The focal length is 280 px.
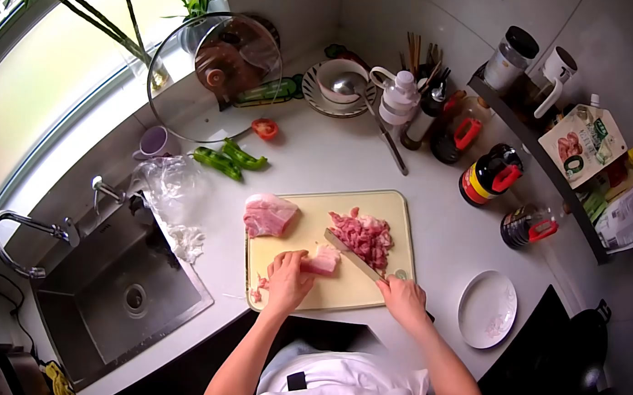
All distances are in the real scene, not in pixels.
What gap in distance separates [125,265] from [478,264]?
1.129 meters

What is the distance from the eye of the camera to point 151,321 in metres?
0.752

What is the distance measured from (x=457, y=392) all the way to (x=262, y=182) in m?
0.626

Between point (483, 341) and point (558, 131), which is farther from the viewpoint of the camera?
point (483, 341)

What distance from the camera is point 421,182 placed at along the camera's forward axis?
2.371ft

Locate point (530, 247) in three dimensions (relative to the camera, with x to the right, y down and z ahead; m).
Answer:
(0.629, 0.147, 0.637)

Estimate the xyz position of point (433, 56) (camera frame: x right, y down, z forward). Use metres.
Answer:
(0.306, -0.363, 0.617)

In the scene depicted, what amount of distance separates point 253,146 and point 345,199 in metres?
0.285

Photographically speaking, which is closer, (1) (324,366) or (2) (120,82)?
(1) (324,366)

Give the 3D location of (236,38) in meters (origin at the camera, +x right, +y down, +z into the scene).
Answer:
(-0.190, -0.386, 0.579)

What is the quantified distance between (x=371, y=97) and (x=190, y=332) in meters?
0.766

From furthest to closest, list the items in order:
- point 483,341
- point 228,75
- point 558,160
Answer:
point 228,75 → point 483,341 → point 558,160

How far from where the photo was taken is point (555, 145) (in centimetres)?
38.9

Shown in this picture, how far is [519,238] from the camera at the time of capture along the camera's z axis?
1.928ft

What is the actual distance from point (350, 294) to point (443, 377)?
28.7 cm

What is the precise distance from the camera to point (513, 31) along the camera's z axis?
328 mm

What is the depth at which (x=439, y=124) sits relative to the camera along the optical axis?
0.661 metres

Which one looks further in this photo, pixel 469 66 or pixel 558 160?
pixel 469 66

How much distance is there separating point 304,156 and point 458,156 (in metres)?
0.433

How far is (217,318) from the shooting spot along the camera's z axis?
596 millimetres

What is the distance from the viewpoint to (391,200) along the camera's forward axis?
0.677 m

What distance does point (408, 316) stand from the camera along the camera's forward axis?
0.457 m

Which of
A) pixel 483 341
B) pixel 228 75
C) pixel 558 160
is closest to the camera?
pixel 558 160
